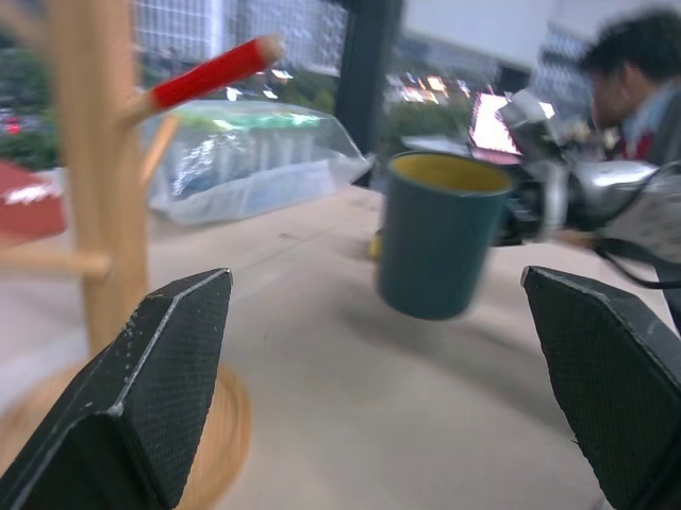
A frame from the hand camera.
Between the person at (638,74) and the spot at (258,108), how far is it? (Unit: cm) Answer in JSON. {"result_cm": 83.3}
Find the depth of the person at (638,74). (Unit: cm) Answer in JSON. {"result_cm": 88.3}
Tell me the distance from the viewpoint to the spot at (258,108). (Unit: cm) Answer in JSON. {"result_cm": 56.4}
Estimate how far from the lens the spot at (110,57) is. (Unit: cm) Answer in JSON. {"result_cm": 14.3}
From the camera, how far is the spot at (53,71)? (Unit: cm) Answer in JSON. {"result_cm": 14.1}
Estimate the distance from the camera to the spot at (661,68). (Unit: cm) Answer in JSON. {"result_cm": 86.2}
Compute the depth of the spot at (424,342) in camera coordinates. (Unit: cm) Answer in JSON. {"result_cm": 33.8}
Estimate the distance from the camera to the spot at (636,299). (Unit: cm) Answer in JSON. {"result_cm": 7.2}
